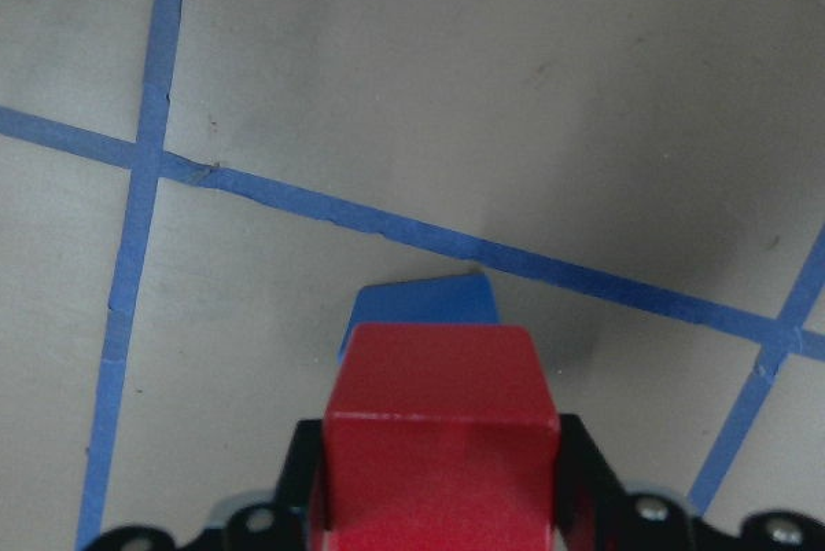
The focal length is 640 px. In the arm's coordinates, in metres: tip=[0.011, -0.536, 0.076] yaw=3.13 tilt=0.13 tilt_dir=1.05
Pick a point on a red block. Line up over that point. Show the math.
Red block: pixel (442, 421)
Spot straight below the gripper: (435, 451)
Offset right in the image ≈ 0.002 m
Offset up in the image ≈ 0.018 m
Image right, in the arm's axes = (cos(yaw), sin(yaw)) = (cos(3.13), sin(3.13)) = (-1.000, 0.012)
Image up, in the arm's axes = (-sin(yaw), cos(yaw)) = (-0.012, -1.000)
Move = offset right · image right + offset up · image up = 0.002 · (-1.000, 0.012) + 0.018 · (-0.012, -1.000) = (-0.002, -0.018) m
Target = tip + move = (0.011, -0.536) + (-0.002, -0.018) = (0.009, -0.554) m
Distance to move = √((-0.002)² + (-0.018)²) = 0.018 m
Lined up to begin with (within 0.02 m)? 0.018 < 0.02, so yes
